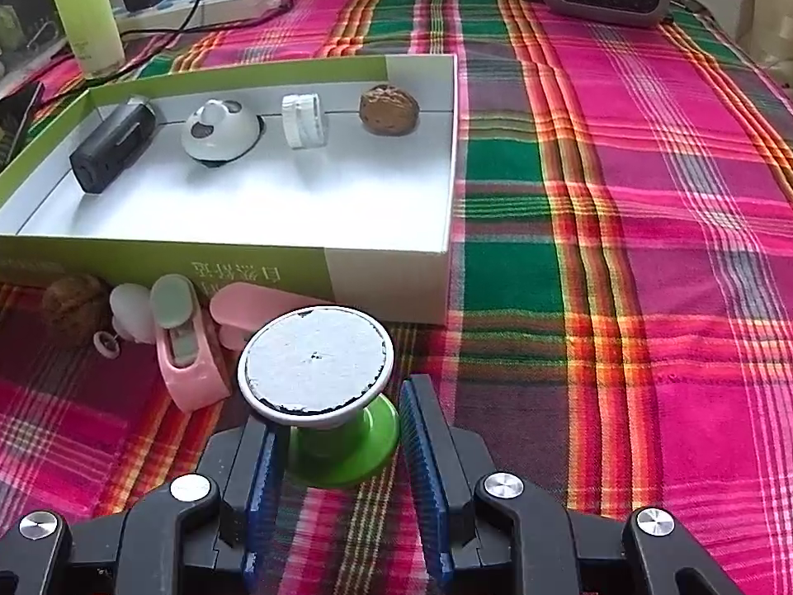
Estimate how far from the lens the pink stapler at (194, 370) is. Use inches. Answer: 6.0 inches
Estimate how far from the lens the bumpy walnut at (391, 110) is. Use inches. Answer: 9.5 inches
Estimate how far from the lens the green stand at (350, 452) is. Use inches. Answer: 4.3 inches
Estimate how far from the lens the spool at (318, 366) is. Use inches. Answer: 4.2 inches
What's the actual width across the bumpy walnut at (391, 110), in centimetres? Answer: 2.9 centimetres
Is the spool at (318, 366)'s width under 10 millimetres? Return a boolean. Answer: false
